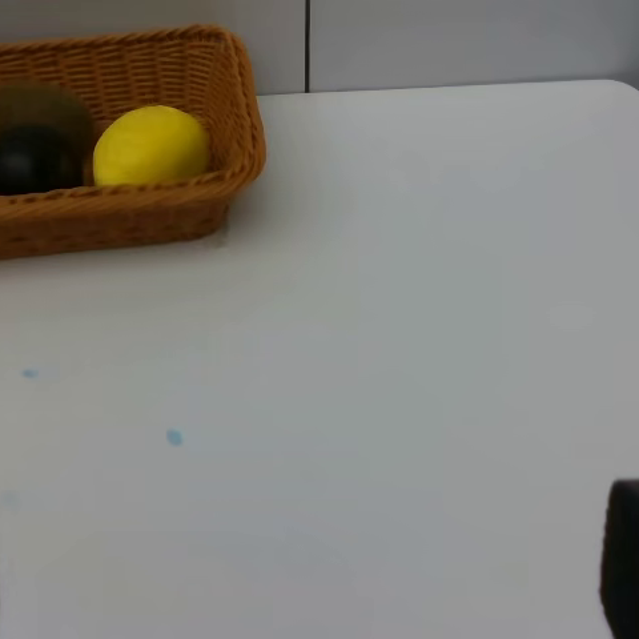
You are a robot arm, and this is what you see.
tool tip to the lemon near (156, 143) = 43.1 centimetres
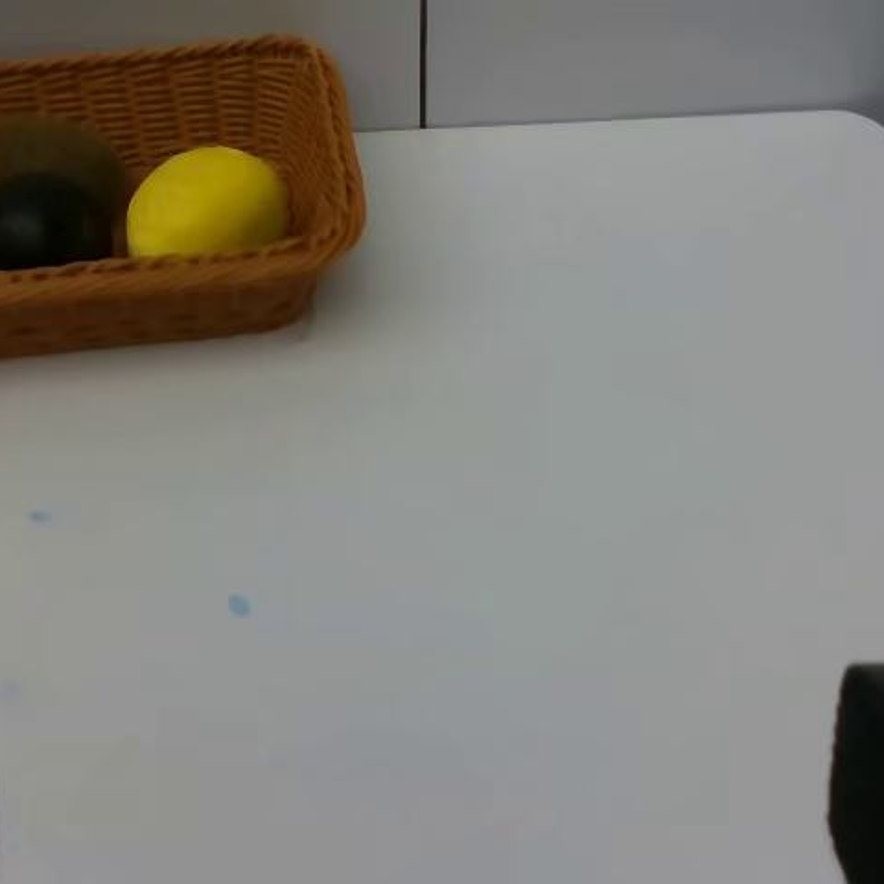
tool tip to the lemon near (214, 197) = 43.1 centimetres
